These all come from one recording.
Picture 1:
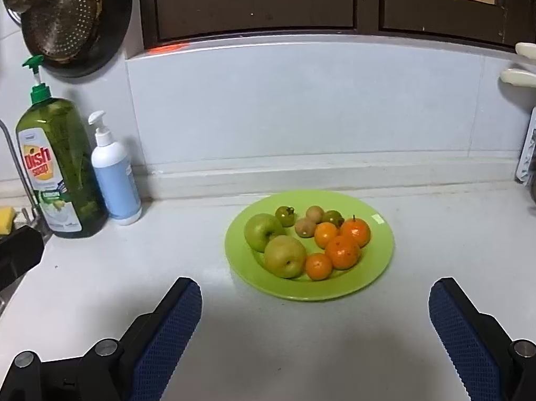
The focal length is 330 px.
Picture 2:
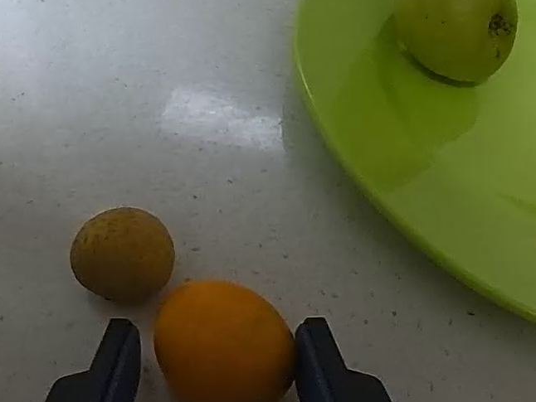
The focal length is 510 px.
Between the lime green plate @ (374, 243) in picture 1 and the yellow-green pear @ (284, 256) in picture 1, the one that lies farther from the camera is the lime green plate.
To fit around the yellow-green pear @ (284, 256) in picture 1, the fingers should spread 2.0 inches.
